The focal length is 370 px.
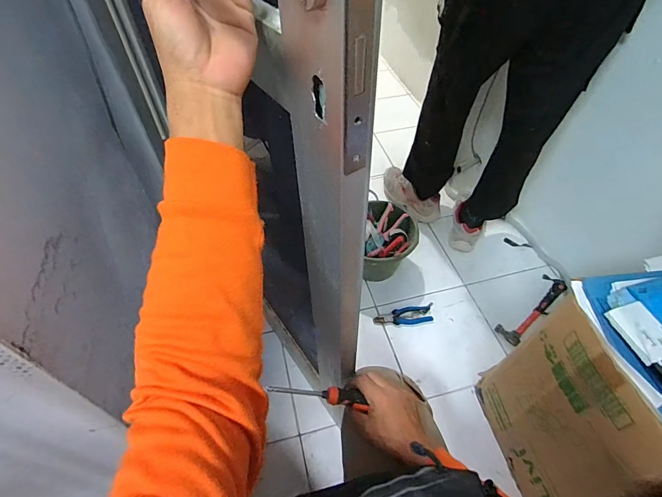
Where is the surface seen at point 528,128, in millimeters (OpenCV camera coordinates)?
(533, -323, 1010)

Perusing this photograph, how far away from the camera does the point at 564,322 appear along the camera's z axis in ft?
2.06

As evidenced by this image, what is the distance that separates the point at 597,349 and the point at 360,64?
0.56 m

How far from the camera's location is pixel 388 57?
2.13 meters

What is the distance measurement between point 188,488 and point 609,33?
109.2 centimetres

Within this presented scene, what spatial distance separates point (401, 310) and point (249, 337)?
85.9 centimetres

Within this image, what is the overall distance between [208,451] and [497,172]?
43.57 inches

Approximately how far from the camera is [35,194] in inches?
16.46

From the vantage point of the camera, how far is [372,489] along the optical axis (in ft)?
1.19

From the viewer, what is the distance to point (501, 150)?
42.55 inches

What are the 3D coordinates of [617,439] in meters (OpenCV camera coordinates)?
(0.419, 0.279, 0.549)

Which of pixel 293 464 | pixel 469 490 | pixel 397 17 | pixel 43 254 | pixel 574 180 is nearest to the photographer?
pixel 469 490

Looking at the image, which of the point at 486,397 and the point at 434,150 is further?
the point at 434,150

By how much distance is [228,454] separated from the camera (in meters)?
0.26

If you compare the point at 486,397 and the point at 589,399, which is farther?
the point at 486,397

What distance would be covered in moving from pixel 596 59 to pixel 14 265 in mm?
1137

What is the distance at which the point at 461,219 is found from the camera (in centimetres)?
124.7

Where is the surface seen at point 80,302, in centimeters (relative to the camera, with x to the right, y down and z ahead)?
(-30.5, 6.6, 45.6)

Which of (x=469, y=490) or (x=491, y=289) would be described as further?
(x=491, y=289)

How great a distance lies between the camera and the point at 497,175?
3.686 ft

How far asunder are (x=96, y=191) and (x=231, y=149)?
1.261ft

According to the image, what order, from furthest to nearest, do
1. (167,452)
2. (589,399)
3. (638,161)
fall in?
(638,161) > (589,399) > (167,452)

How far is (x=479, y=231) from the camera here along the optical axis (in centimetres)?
123.1
